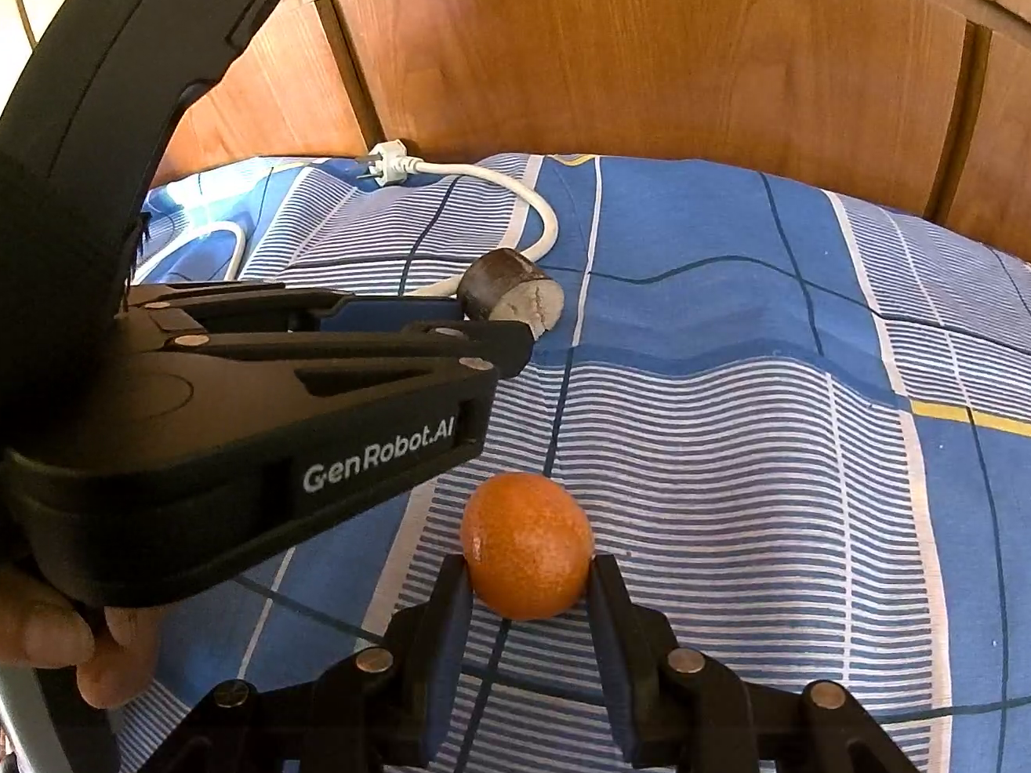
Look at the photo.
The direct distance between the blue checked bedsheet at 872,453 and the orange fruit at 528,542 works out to one hundred fourteen millimetres.
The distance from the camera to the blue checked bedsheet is one hundred twenty-seven millimetres.
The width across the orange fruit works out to thirty-one millimetres.
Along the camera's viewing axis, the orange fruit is one hundred eight millimetres out.
